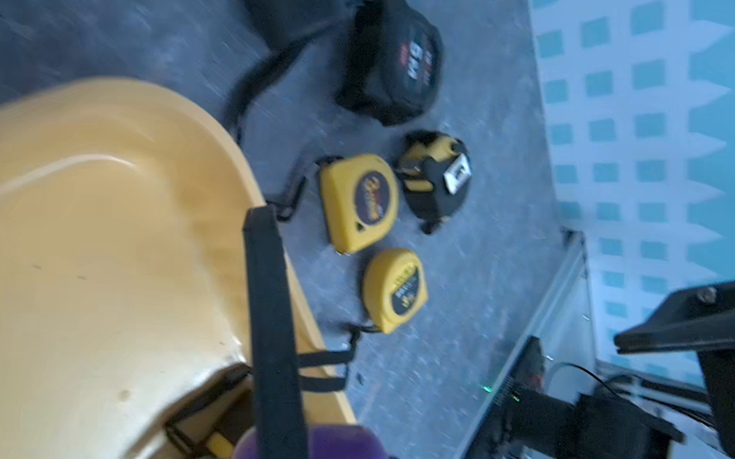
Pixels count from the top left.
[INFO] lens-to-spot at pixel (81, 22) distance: 17 centimeters
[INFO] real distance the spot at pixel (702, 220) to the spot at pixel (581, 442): 32 centimeters
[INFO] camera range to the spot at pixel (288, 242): 26 centimeters
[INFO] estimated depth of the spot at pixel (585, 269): 69 centimeters
